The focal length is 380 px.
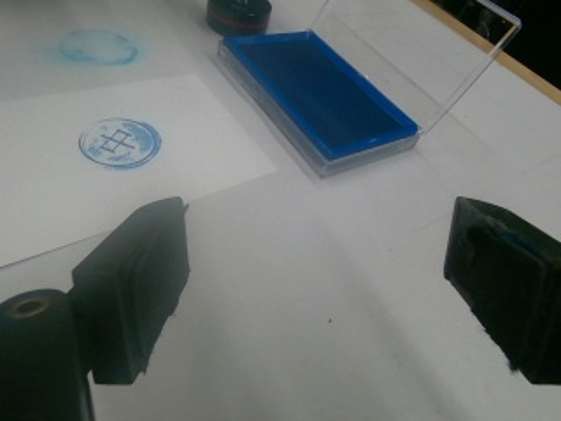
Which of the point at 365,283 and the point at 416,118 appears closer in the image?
the point at 365,283

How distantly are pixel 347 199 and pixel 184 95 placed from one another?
0.125 metres

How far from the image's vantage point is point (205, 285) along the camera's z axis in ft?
0.546

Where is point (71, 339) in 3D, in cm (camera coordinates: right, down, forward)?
(-3.1, 1.9, 5.7)

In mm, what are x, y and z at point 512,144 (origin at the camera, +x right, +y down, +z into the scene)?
(191, -54, 309)

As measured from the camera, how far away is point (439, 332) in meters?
0.178

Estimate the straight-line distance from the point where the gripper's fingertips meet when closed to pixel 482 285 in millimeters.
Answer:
46

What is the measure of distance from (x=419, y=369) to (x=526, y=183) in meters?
0.189

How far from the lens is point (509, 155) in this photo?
29.6 centimetres

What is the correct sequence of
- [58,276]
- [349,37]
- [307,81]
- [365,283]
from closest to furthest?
[58,276], [365,283], [307,81], [349,37]

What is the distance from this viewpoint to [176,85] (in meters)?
0.253

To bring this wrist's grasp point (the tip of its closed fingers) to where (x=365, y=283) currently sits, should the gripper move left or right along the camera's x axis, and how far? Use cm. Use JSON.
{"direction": "right", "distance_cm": 3.1}

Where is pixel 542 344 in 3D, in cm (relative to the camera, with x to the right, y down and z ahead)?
(4.8, 2.4, 6.8)

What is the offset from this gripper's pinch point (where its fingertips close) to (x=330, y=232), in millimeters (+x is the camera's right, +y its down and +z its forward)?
(16, 5, 90)

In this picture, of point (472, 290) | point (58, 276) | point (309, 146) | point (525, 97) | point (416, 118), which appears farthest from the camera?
point (525, 97)

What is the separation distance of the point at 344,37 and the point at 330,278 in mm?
258

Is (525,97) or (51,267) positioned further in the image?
(525,97)

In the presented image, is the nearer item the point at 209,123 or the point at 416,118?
the point at 209,123

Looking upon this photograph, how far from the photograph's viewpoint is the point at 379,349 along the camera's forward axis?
165mm

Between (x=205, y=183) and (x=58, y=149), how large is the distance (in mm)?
76

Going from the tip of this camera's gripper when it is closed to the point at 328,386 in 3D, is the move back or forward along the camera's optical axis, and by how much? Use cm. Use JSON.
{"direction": "forward", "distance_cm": 3.8}

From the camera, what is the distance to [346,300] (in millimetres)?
178

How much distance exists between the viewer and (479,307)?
0.277 ft

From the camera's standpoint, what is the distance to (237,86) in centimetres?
26.7

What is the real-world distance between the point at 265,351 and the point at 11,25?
0.269 meters

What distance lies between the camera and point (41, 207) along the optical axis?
0.566 ft

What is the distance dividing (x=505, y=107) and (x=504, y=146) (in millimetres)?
71
